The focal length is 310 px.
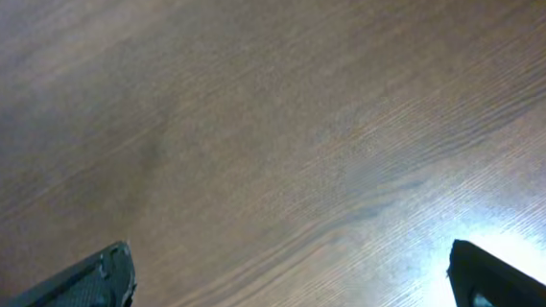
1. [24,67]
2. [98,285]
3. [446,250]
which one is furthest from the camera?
[24,67]

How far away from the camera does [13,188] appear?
0.295 m

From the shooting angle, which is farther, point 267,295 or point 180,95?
point 180,95

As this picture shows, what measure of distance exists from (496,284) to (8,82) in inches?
15.97

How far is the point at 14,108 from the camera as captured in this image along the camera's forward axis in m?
0.306

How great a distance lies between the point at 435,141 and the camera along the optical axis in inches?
11.33

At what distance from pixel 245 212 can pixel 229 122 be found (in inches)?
3.36

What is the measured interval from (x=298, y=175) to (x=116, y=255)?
0.685 feet

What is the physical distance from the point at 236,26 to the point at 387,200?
0.731ft

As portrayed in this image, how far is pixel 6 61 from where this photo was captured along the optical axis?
0.312m

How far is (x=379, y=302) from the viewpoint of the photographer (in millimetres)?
272

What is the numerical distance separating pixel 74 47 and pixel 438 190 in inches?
14.91

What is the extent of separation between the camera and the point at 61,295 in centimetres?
7.1

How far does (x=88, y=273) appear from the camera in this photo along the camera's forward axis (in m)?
0.079

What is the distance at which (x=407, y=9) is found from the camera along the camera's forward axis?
30.6 centimetres

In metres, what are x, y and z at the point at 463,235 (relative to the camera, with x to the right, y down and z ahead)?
(0.173, 0.074, 0.276)

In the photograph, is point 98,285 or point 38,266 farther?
point 38,266

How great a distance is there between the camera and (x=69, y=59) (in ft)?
1.018

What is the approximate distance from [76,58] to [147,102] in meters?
0.088

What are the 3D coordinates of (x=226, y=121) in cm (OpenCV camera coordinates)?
(-4.3, -3.1, 29.6)

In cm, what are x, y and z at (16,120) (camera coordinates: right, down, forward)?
(-24.7, -3.2, 30.4)

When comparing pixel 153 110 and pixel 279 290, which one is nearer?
pixel 279 290

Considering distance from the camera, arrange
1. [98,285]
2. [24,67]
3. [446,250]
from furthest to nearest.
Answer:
[24,67], [446,250], [98,285]
